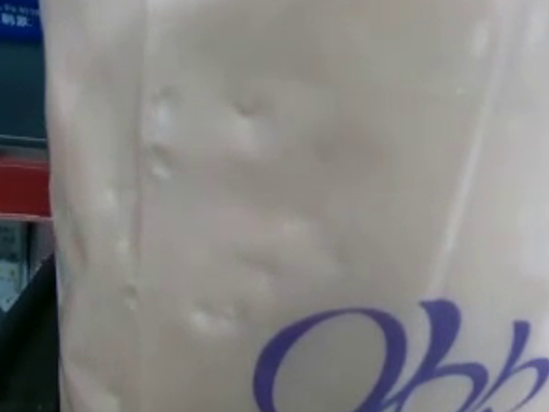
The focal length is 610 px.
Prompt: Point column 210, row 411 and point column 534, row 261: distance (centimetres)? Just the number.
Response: 4

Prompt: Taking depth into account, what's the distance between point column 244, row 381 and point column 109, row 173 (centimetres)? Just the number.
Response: 3

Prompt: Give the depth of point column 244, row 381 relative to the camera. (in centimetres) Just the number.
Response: 6

